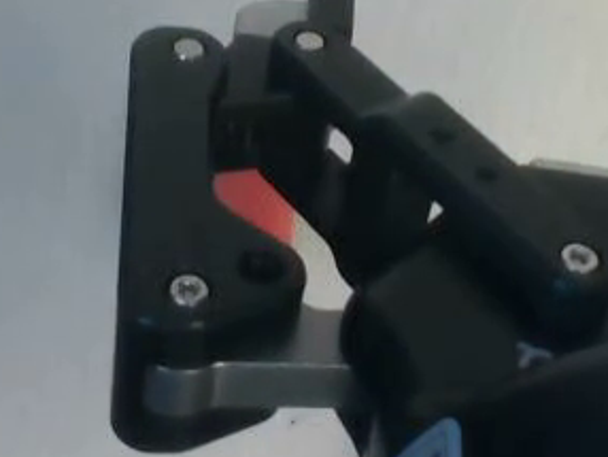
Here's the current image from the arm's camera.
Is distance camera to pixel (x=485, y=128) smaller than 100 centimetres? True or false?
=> true
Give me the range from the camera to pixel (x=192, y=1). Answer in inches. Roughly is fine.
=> approx. 15 inches
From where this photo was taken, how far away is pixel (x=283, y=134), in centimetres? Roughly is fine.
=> approx. 18 centimetres
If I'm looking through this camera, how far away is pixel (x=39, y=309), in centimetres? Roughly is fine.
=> approx. 48 centimetres
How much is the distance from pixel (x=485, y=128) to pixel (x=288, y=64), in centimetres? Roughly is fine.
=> approx. 25 centimetres
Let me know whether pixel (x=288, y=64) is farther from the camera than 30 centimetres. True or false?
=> false
